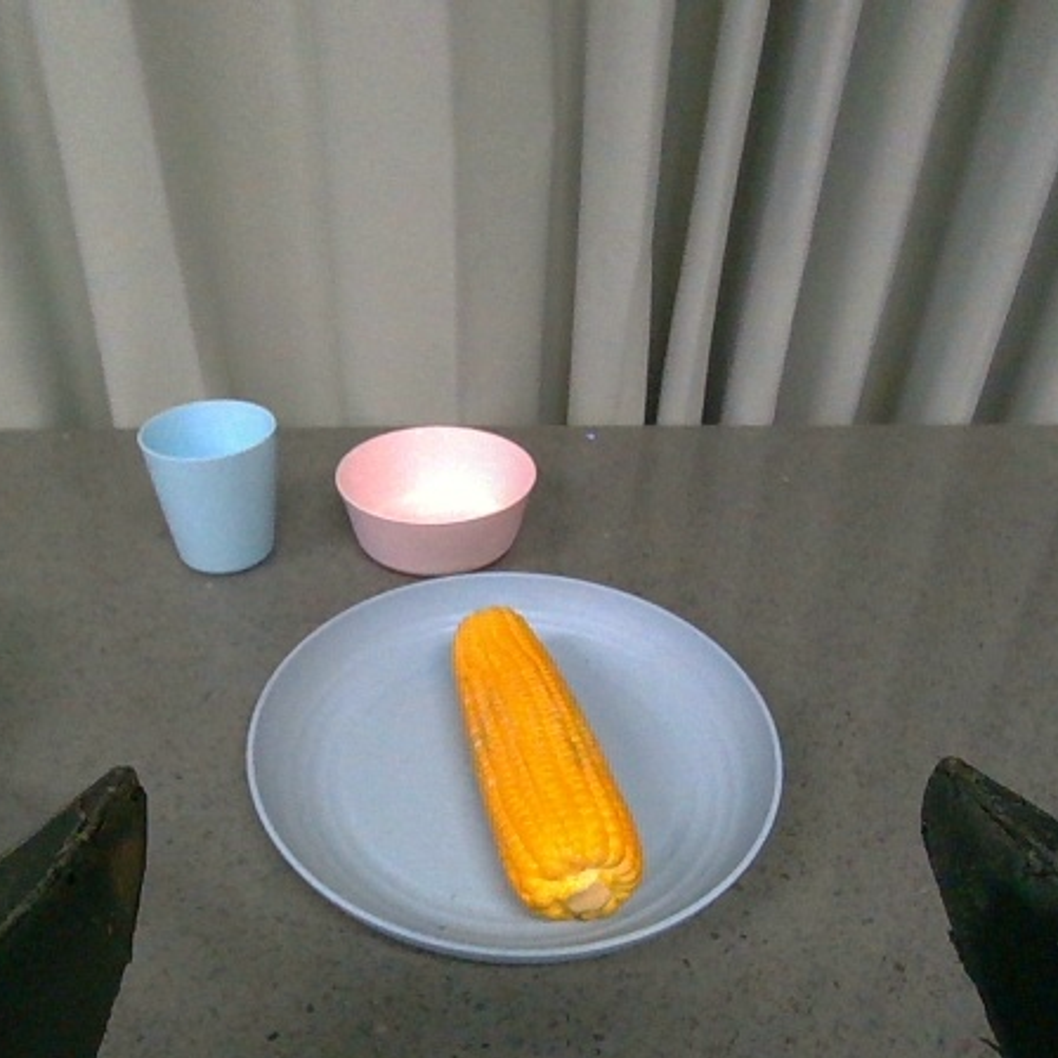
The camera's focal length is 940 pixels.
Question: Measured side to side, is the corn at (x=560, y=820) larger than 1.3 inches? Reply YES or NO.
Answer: YES

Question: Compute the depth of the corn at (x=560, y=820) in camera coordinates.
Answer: 0.332 metres

